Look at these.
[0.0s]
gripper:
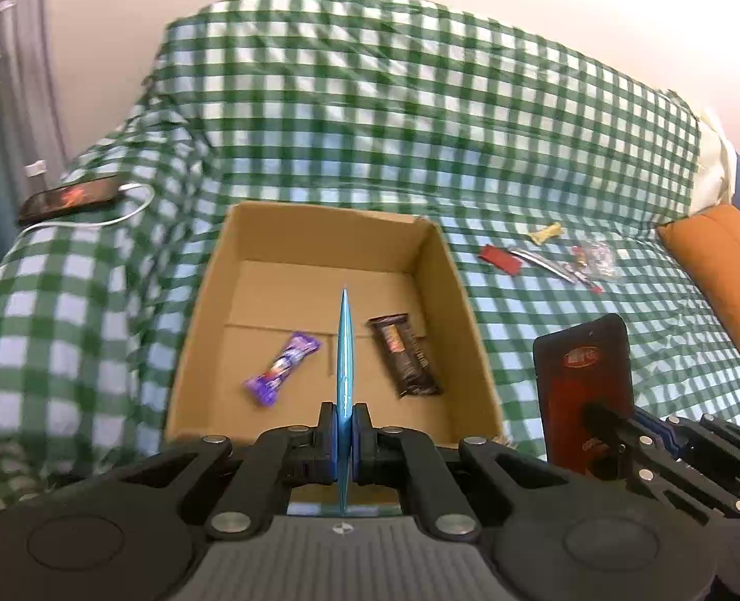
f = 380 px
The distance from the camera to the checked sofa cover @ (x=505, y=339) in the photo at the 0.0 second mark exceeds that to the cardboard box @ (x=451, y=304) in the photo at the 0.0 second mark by 113mm.
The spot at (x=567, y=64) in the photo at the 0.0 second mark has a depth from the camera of 679mm.
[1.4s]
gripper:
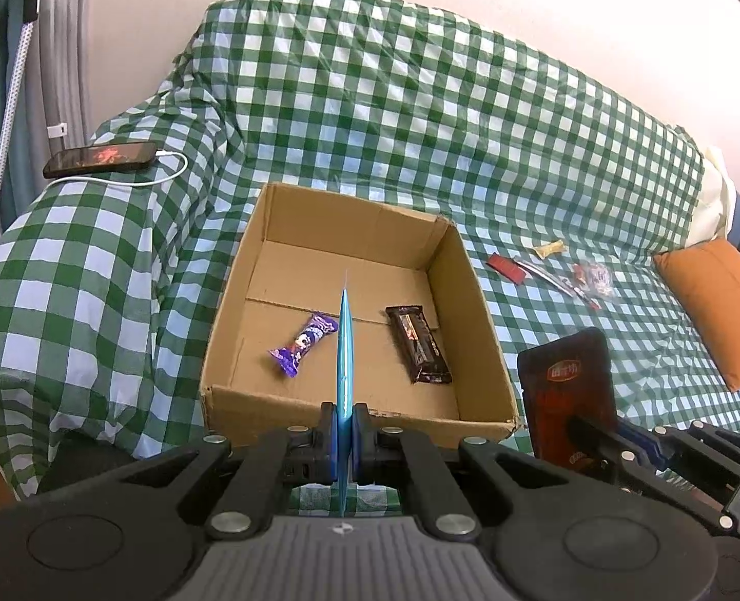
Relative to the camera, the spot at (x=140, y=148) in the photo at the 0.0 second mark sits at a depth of 526mm.
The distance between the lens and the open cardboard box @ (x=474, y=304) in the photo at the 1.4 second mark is 456mm.
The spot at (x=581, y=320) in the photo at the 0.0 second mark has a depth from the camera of 629mm.
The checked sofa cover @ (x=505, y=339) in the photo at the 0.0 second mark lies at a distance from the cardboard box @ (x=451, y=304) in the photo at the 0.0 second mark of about 169mm.
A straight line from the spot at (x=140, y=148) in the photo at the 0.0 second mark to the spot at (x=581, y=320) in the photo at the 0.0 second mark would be 836mm long.
